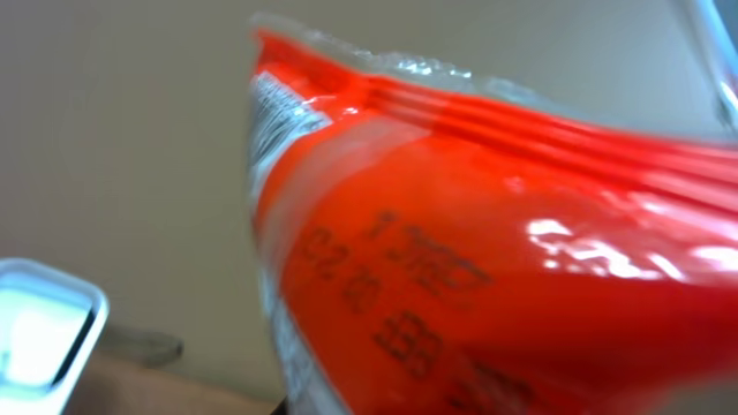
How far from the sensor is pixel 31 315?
27.3cm

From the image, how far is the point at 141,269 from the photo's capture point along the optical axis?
372mm

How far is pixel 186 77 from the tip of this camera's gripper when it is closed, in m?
0.323

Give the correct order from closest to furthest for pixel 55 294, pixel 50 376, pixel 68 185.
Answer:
pixel 50 376 → pixel 55 294 → pixel 68 185

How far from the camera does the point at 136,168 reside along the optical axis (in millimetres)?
341

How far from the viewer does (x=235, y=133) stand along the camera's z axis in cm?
36.2

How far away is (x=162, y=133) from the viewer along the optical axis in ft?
1.114

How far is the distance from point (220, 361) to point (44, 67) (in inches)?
13.23

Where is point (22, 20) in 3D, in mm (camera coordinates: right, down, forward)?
(-259, -141, 281)

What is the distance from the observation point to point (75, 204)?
0.333 meters

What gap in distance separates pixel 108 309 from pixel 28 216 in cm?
11.3

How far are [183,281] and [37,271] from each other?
0.120 m

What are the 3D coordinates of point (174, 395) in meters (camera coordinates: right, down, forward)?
(-0.202, 0.201, 0.392)

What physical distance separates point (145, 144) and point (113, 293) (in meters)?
0.155

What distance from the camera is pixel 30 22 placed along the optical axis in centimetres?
28.3

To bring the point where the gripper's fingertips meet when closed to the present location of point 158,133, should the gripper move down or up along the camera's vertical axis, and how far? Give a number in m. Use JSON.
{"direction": "up", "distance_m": 0.101}

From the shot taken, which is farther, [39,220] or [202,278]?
[202,278]

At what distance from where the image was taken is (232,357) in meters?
0.440

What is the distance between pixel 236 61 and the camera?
341 mm

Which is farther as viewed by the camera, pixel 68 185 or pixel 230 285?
pixel 230 285

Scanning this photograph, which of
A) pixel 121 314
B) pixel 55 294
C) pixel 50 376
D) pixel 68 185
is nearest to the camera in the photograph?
pixel 50 376

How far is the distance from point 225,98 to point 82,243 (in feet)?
0.624

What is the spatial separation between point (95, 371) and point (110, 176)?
190mm

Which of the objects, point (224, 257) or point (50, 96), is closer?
point (50, 96)

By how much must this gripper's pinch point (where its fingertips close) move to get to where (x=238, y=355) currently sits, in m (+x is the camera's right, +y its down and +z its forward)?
(-0.151, 0.143, 0.348)

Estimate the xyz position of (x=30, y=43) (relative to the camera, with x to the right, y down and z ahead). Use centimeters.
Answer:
(-25.9, -12.6, 28.7)
